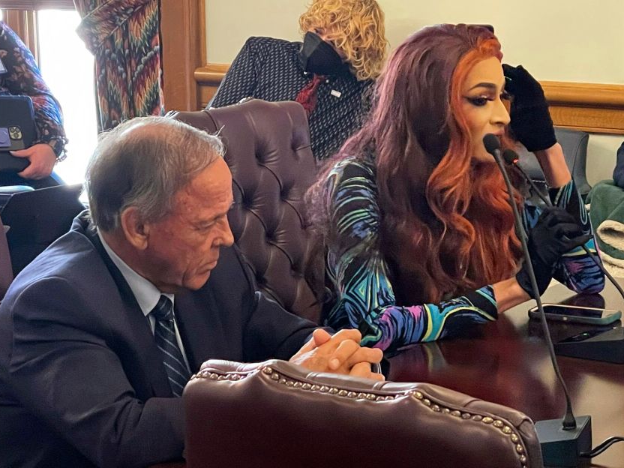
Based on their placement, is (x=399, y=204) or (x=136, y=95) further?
(x=136, y=95)

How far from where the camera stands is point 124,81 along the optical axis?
412 centimetres

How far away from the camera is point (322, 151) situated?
345 cm

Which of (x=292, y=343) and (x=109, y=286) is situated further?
(x=292, y=343)

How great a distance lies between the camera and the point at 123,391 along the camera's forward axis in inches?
53.1

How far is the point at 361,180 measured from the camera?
202cm

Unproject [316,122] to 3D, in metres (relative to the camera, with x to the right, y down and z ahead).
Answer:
(0.02, -0.39, 3.48)

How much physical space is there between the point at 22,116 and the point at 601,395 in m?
2.27

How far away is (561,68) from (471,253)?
2.06 m

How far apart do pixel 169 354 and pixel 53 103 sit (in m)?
2.07

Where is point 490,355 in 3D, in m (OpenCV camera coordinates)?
(0.29, 0.20, 1.65)

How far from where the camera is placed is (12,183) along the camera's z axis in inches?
127

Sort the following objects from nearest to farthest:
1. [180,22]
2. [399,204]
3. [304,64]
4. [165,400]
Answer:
[165,400] < [399,204] < [304,64] < [180,22]

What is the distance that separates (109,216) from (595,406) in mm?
747

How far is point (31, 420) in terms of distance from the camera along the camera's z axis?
1.43m

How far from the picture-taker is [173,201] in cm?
148

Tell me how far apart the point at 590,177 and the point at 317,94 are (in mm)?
1141

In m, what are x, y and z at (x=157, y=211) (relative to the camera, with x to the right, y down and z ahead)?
(-0.23, -0.03, 1.47)

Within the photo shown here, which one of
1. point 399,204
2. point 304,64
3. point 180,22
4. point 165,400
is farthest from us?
point 180,22

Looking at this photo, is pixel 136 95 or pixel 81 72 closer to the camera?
pixel 136 95

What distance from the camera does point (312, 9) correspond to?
142 inches

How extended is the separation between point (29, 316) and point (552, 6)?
2.99 m

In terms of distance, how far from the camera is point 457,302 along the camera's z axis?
72.2 inches
